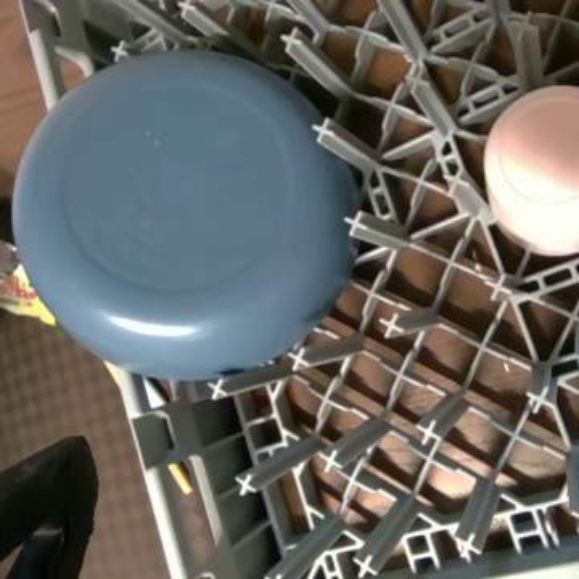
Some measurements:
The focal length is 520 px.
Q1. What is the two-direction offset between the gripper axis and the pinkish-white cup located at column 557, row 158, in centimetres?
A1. 7.5 cm right / 3.1 cm up

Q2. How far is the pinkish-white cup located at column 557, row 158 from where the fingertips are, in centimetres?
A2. 16.3 cm

